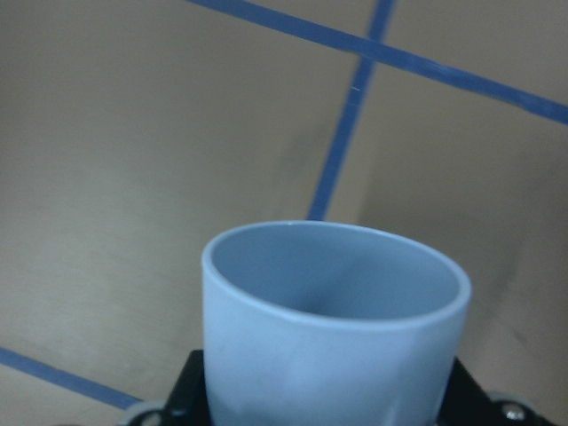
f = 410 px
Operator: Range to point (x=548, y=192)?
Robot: 9.0 inches
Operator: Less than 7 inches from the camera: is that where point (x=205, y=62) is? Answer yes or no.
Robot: no
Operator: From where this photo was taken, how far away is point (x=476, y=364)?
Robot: 9.3 inches
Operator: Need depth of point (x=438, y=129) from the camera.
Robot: 9.1 inches
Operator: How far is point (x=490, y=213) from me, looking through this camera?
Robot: 9.1 inches
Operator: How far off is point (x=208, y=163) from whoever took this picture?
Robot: 9.3 inches
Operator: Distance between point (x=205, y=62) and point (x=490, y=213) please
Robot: 7.2 inches
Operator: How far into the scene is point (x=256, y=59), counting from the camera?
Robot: 9.2 inches
